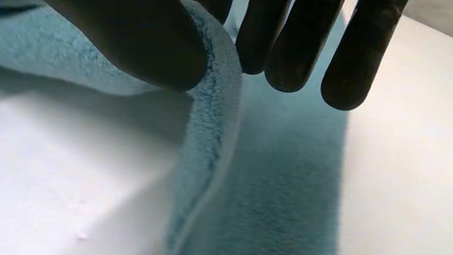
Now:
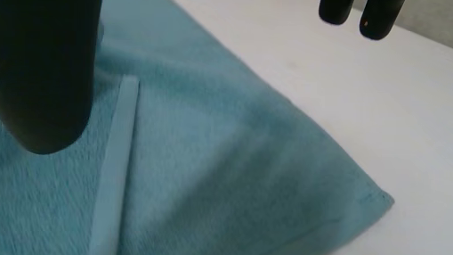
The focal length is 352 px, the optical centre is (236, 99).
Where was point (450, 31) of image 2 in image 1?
out of view
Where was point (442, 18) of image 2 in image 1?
out of view
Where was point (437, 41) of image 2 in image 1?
out of view
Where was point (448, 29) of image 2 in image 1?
out of view
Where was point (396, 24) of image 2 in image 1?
out of view
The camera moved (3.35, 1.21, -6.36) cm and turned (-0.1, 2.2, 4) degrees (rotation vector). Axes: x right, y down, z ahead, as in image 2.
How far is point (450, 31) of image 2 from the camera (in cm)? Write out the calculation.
Match in image 1: out of view, so can't triangulate
Depth ≈ 62.2 cm
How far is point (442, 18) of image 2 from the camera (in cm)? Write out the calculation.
Match in image 1: out of view, so can't triangulate
Depth ≈ 62.0 cm
